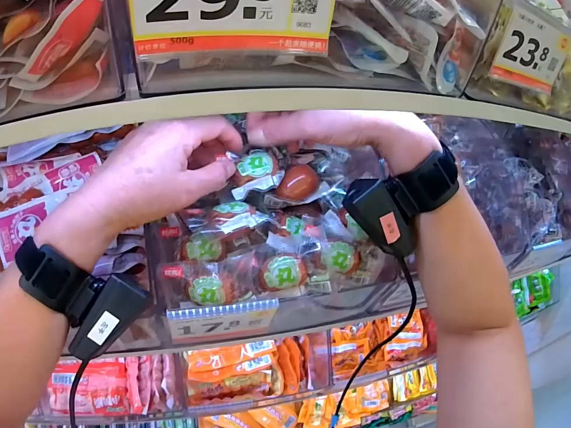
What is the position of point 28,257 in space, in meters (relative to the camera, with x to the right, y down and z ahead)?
(-0.168, 0.027, 0.193)

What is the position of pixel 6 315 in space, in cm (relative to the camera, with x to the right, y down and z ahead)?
(-18.0, 6.6, 17.7)

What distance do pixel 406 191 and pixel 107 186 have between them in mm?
220

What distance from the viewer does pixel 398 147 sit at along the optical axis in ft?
0.85

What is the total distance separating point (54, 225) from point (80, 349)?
9.2 cm

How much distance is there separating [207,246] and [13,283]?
15.6 centimetres

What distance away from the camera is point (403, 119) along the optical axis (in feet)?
0.84

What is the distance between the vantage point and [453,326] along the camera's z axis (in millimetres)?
284

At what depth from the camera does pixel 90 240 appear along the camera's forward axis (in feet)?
0.70

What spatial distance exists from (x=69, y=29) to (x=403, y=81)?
0.618 feet

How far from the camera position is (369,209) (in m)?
0.27

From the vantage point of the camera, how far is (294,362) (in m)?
0.52

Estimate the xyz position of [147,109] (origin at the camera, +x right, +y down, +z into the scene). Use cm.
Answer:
(-6.9, -5.6, 17.3)

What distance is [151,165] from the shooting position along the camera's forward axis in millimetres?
230

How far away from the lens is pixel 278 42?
0.15 metres

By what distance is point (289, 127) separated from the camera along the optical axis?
0.910ft
